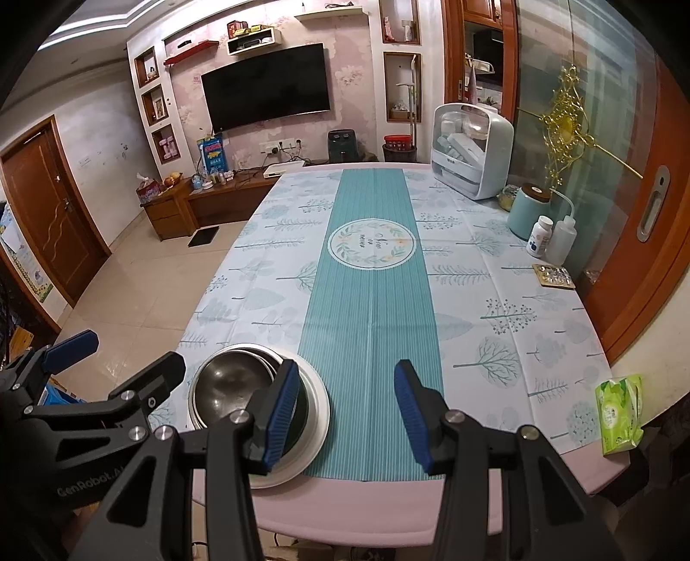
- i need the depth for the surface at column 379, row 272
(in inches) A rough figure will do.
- approx. 21 in
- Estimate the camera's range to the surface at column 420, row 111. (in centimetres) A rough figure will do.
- approx. 162 cm
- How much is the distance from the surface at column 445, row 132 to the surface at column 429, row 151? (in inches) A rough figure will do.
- approx. 53 in
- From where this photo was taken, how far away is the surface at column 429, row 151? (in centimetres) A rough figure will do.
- approx. 183 cm
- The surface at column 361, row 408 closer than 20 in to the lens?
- yes
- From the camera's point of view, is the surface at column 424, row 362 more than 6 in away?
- yes
